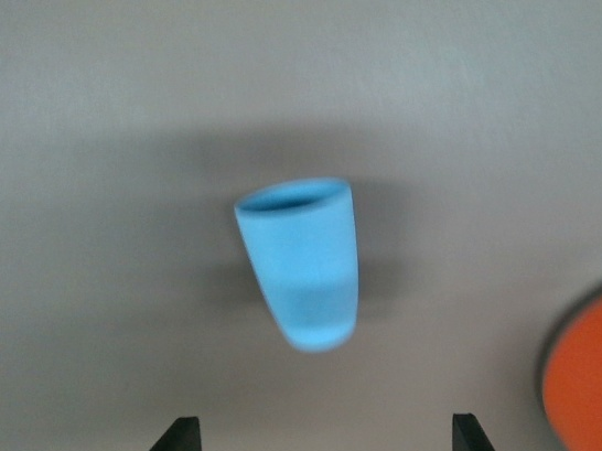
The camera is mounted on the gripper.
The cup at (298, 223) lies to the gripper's left.
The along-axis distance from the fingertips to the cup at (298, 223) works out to 108 mm.
